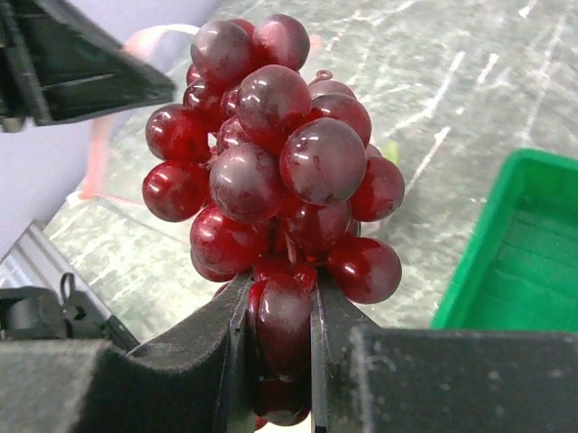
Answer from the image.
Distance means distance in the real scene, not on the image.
Q1. Measure the point at (552, 133) to the point at (407, 283), straight line. Roughly is fine.
A1. ~9 inches

Q2. Measure the point at (207, 202) to the point at (382, 377), straight line. Roughly is fine.
A2. ~5 inches

Q3. Measure the point at (532, 77) to the point at (466, 305), straight line. Roughly is fine.
A3. ~11 inches

Q4. nearer the camera? the point at (207, 202) or the point at (532, 77)
A4. the point at (207, 202)

